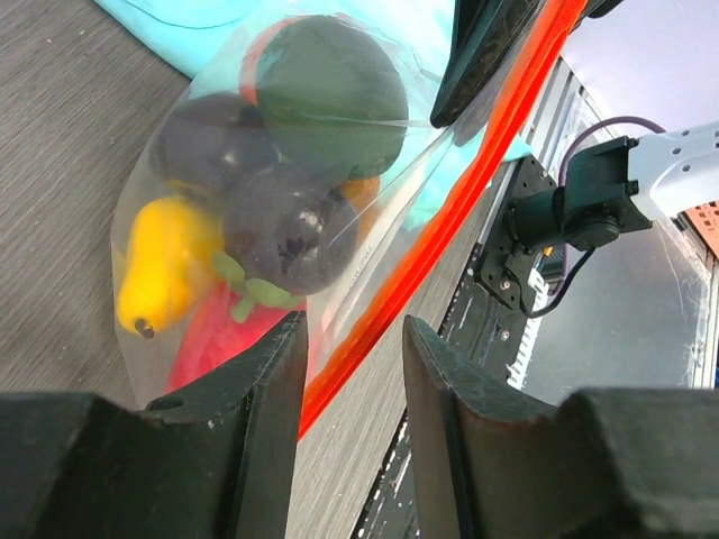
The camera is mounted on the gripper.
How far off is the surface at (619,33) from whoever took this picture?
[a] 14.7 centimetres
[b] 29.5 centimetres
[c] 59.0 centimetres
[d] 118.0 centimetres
[c]
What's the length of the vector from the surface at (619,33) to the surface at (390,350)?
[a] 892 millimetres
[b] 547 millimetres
[b]
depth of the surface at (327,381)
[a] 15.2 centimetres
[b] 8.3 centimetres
[a]
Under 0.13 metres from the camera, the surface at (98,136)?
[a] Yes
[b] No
[b]
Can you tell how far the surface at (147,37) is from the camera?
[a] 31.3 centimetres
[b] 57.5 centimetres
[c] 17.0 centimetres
[a]
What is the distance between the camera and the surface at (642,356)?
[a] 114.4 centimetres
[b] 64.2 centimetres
[b]
